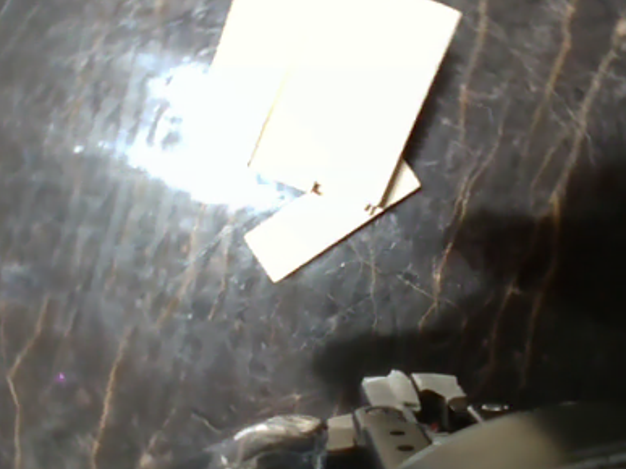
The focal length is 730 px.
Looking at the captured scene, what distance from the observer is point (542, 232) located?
34.0 centimetres

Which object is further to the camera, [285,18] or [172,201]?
[172,201]

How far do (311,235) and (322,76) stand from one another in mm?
76

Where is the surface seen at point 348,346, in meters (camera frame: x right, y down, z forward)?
(0.017, 0.053, 0.345)

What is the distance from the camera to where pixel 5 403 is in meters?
0.35

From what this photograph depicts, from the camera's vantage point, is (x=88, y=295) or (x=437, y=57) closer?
(x=437, y=57)

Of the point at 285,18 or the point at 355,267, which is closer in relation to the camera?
the point at 285,18

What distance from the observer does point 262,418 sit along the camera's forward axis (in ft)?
1.14

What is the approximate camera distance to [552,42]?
335 millimetres

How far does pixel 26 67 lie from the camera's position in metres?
0.34

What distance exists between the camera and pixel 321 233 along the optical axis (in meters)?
0.32

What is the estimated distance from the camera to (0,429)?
0.35 metres

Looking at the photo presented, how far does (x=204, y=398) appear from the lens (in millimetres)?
348

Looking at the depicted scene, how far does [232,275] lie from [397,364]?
0.09 m

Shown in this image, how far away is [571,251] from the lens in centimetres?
34.0

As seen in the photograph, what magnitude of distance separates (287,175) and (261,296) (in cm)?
9.3

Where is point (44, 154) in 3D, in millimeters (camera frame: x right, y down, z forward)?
(-127, -38, 342)

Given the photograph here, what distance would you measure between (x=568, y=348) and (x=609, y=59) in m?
0.13

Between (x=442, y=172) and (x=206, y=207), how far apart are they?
0.11 meters

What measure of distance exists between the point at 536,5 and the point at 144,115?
0.18 meters

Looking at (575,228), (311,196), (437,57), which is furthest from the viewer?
(575,228)

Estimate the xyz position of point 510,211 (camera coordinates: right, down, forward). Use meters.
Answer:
(0.090, -0.011, 0.340)

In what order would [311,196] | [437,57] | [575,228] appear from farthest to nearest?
[575,228] > [311,196] > [437,57]
